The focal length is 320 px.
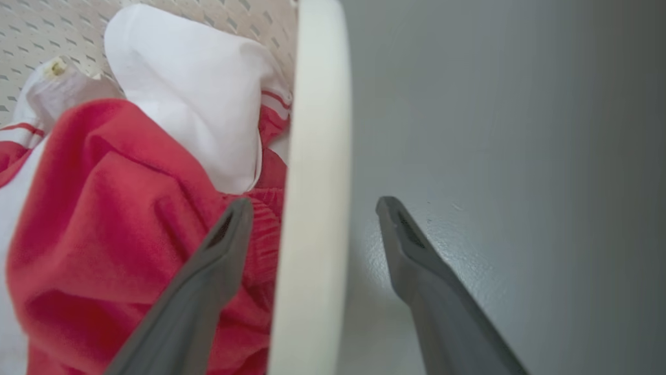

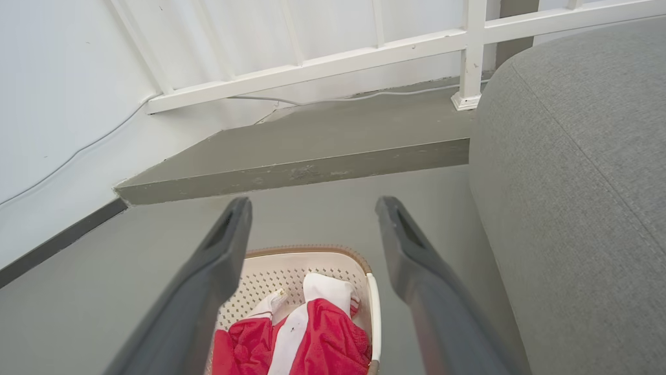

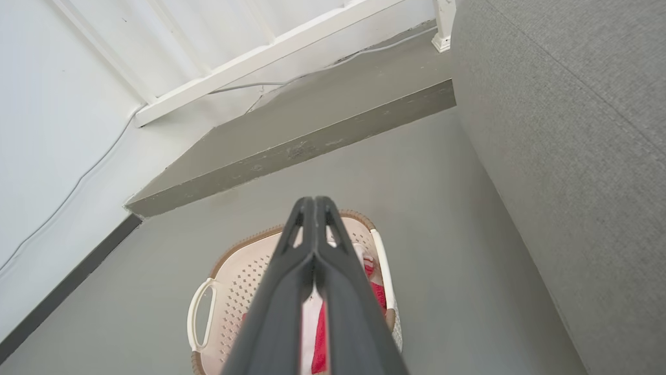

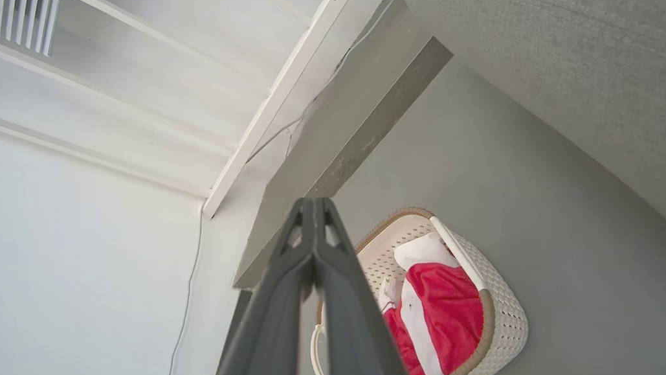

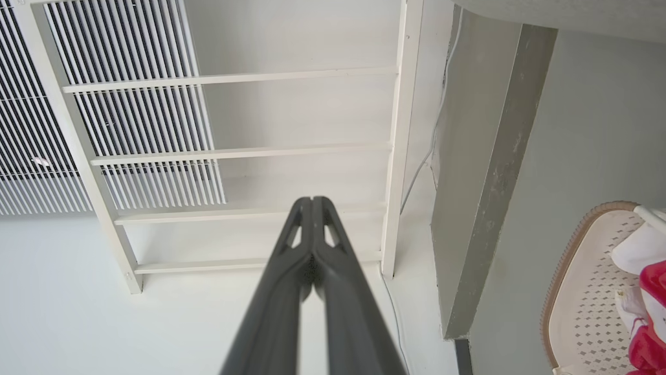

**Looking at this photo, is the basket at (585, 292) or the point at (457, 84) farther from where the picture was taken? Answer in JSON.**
{"result": "point at (457, 84)"}

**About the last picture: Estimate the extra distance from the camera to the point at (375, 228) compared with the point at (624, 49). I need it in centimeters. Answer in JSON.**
{"result_cm": 61.0}

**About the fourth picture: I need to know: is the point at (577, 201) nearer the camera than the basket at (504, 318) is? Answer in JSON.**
{"result": false}

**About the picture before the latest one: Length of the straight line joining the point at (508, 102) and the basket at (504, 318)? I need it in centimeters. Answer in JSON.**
{"result_cm": 35.4}

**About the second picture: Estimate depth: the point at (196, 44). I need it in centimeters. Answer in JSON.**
{"result_cm": 85.2}

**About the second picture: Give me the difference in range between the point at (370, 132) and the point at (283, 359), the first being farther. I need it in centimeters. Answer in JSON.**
{"result_cm": 39.6}

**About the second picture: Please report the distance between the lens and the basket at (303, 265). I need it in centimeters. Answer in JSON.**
{"result_cm": 49.8}

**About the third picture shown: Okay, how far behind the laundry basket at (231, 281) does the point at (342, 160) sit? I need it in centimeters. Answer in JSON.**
{"result_cm": 24.5}

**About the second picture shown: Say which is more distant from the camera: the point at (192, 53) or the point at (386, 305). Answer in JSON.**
{"result": "point at (192, 53)"}

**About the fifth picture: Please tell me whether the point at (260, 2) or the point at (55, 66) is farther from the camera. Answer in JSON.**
{"result": "point at (260, 2)"}

